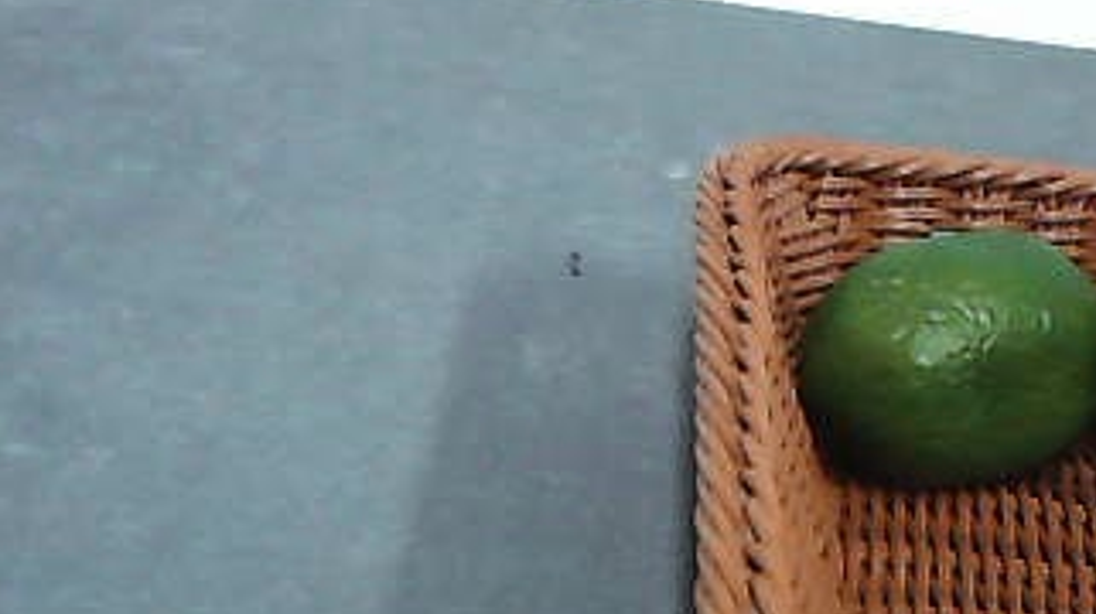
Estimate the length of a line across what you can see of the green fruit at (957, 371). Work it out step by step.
Actual span ≈ 5.8 cm
Endpoints: (949, 230), (965, 485)
Apparent span = sqrt((965 - 949)^2 + (485 - 230)^2) = 256 px
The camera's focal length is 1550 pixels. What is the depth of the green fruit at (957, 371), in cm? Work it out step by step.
Depth = focal length * actual span / apparent span = 1550 * 5.8 / 256 = 35.1 cm
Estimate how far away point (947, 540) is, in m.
0.35
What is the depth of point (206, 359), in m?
0.40
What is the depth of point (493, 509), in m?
0.36
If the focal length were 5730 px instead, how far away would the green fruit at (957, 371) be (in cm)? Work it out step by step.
Depth = focal length * actual span / apparent span = 5730 * 5.8 / 256 = 129.8 cm
